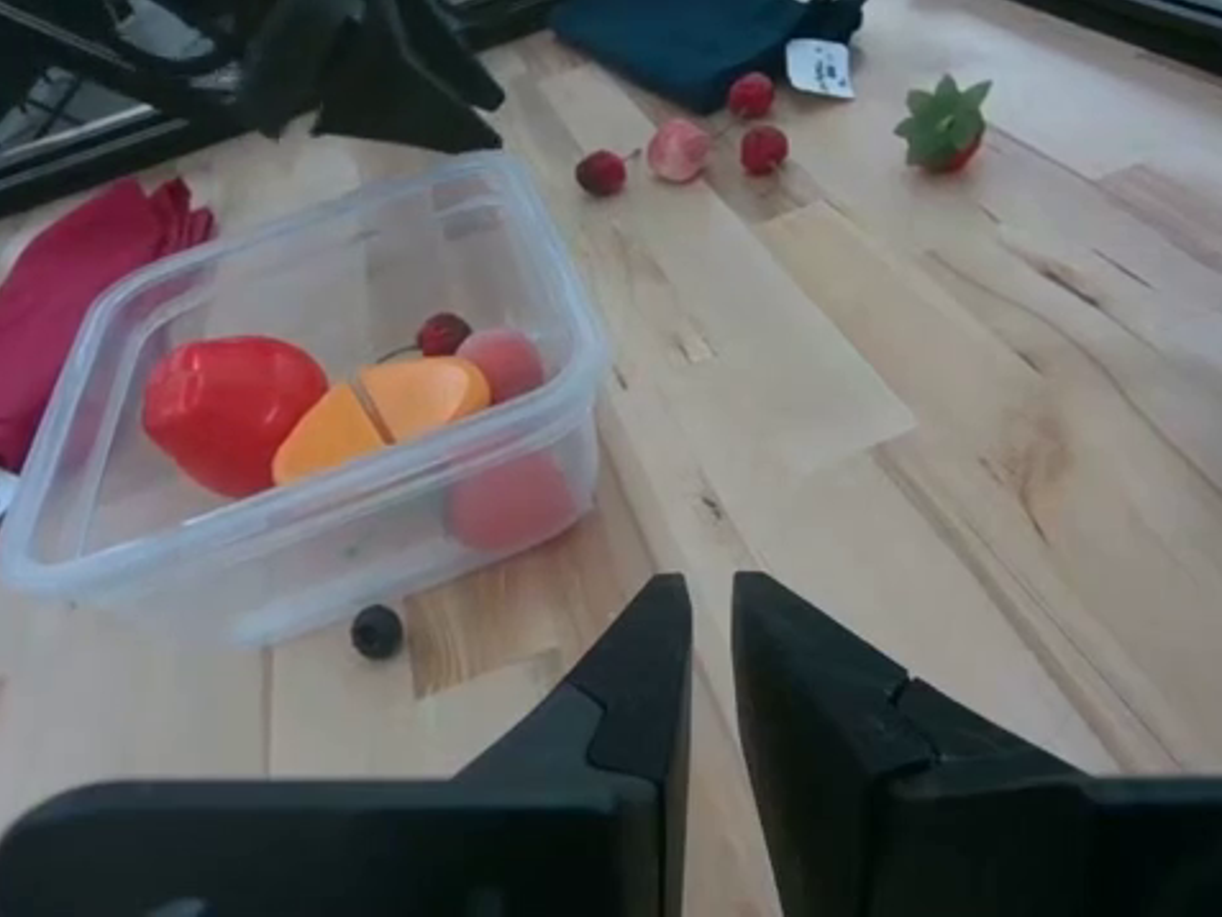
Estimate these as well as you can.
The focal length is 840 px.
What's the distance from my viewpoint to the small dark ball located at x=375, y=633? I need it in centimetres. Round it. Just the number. 25
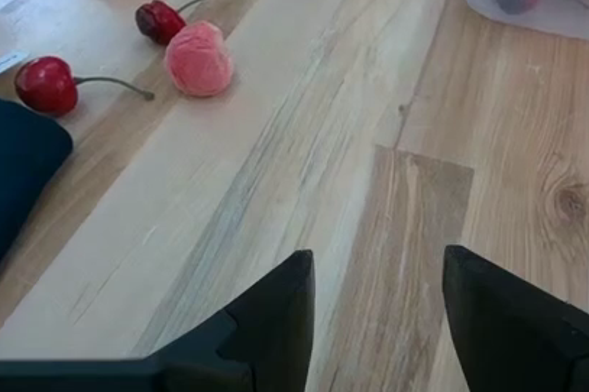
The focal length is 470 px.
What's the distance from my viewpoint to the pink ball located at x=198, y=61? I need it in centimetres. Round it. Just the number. 20
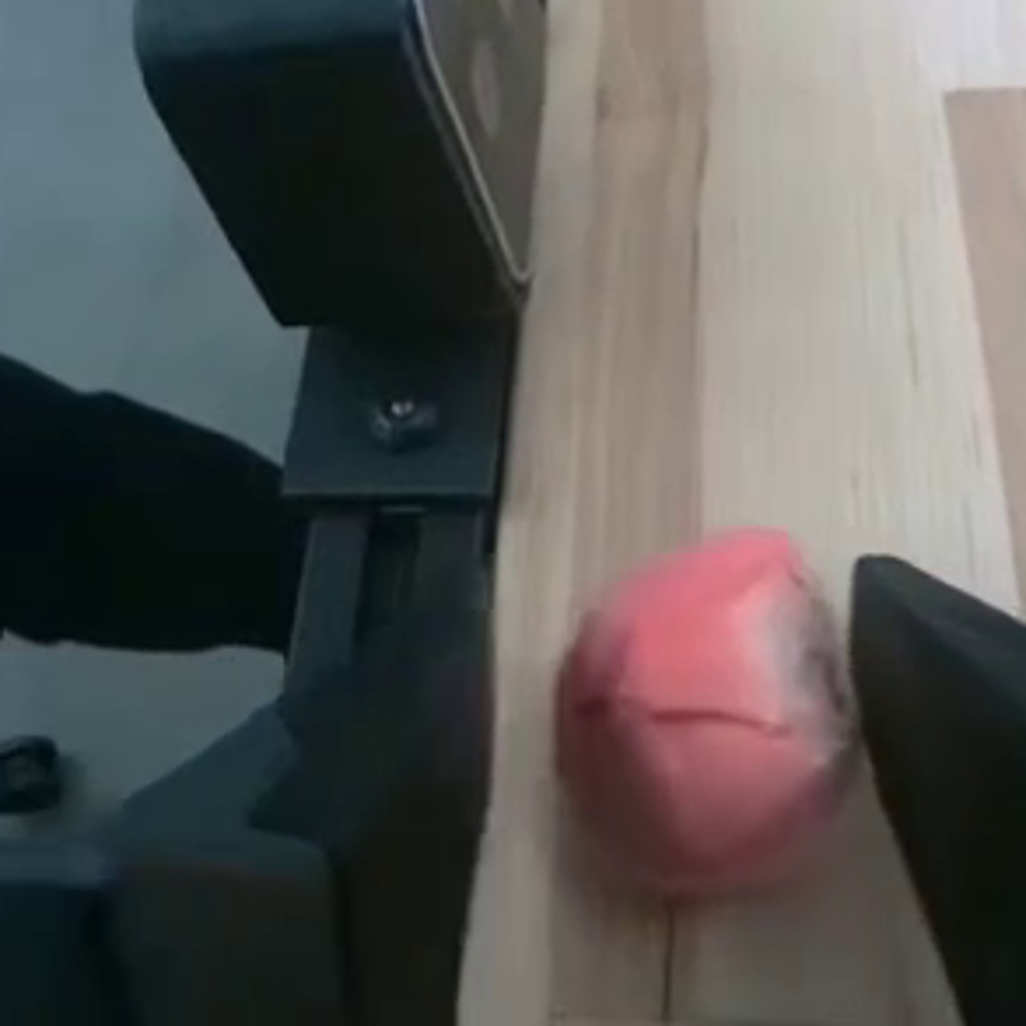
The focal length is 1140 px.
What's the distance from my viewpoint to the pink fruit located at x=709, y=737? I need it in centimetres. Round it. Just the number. 10
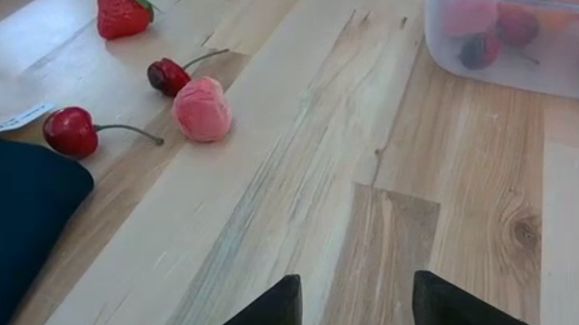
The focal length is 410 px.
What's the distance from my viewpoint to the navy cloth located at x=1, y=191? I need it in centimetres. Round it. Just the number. 17
